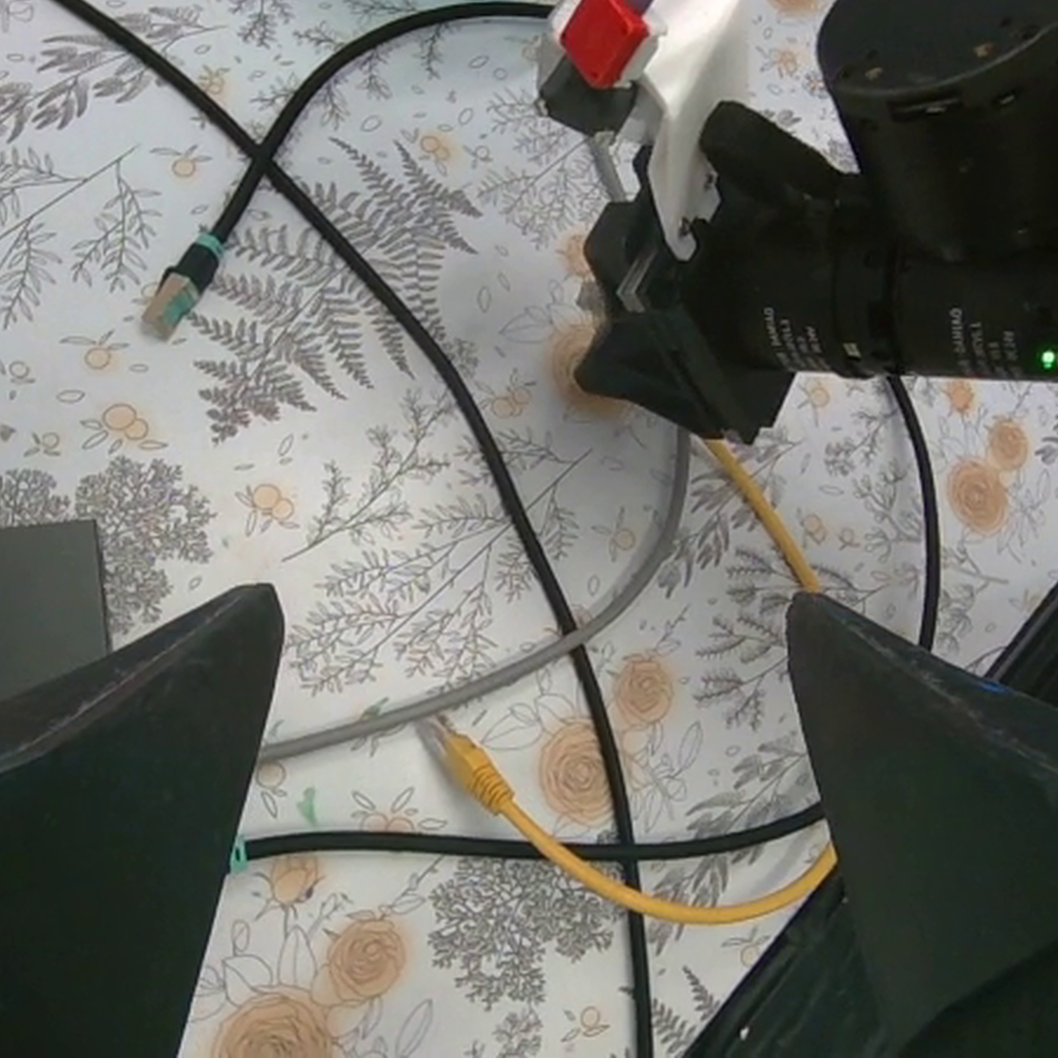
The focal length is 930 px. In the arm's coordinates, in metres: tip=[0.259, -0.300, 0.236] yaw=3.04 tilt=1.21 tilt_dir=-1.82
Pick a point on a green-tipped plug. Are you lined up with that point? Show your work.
Green-tipped plug: pixel (170, 299)
Where the gripper would land if it went straight down: (322, 714)
Gap right in the image ≈ -0.070 m
Gap up in the image ≈ 0.147 m
Image right, in the arm's axes = (cos(yaw), sin(yaw)) = (cos(3.04), sin(3.04)) = (-0.995, 0.101)
Image up, in the arm's axes = (-sin(yaw), cos(yaw)) = (-0.101, -0.995)
Move = gap right * image right + gap up * image up = -0.070 * (-0.995, 0.101) + 0.147 * (-0.101, -0.995) = (0.055, -0.153) m
Target = tip + move = (0.259, -0.300) + (0.055, -0.153) = (0.314, -0.453) m
Distance to move = sqrt(0.055^2 + (-0.153)^2) = 0.163 m
Lined up (within 0.02 m)? 0.163 >= 0.02, so no
